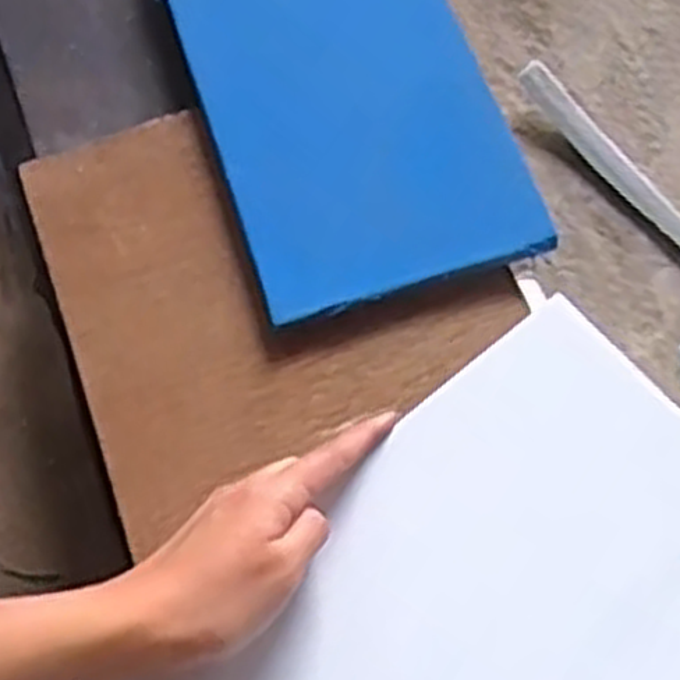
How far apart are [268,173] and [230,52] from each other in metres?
0.082

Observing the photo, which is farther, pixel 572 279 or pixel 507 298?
pixel 572 279

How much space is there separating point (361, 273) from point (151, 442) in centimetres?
13.6

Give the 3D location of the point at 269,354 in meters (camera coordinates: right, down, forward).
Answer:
(-0.035, 0.007, 0.547)

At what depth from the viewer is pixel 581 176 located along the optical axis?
669 mm

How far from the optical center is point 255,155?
590mm

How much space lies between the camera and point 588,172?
669 mm

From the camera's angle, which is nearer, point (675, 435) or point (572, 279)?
point (675, 435)

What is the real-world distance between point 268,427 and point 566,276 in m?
0.216

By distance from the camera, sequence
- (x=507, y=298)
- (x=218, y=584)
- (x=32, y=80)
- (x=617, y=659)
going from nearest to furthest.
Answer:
1. (x=218, y=584)
2. (x=617, y=659)
3. (x=507, y=298)
4. (x=32, y=80)

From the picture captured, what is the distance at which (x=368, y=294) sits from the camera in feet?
1.821

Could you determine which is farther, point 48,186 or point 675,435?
point 48,186

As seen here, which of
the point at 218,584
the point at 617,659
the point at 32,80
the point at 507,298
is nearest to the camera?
the point at 218,584

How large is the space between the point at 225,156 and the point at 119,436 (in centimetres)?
16.6

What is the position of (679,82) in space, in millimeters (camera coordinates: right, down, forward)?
(213, -162, 696)

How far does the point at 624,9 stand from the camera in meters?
0.727

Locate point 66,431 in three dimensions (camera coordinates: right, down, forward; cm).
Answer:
(-14.9, 5.0, 58.9)

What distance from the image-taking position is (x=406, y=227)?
568 mm

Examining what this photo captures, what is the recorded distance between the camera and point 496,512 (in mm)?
486

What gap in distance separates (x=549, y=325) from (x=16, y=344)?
298 millimetres

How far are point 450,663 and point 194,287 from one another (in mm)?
227

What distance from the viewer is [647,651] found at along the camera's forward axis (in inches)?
18.41

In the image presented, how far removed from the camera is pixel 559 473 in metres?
0.496
